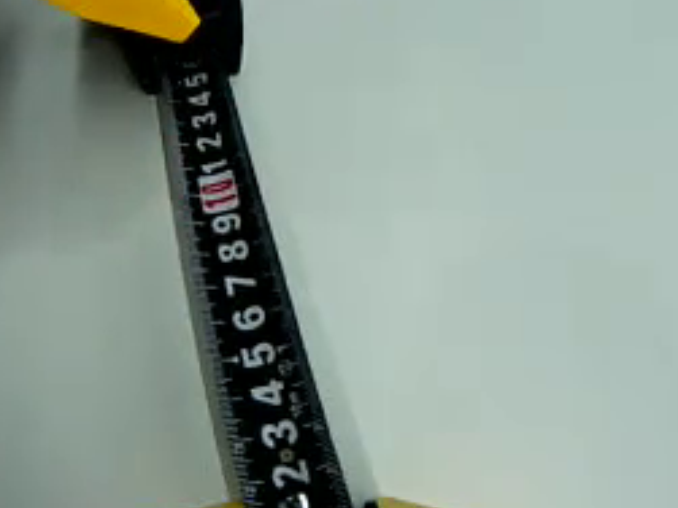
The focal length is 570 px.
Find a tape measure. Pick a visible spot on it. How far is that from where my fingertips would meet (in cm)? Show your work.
Where the fingertips would meet: at (333, 497), depth: about 12.5 cm
Tape measure: at (274, 439), depth: about 11.9 cm
Ahead = object depth - fingertip depth = 11.9 - 12.5 = -0.6 cm
Right of the fingertips: about -1.3 cm
Down from the fingertips: about -1.8 cm
Straight-line distance = sqrt(ahead^2 + right^2 + down^2) = sqrt((-0.6)^2 + (-1.3)^2 + (-1.8)^2) = 2.3 cm
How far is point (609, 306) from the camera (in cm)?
14.9
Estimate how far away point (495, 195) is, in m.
0.169
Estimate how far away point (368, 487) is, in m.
0.127
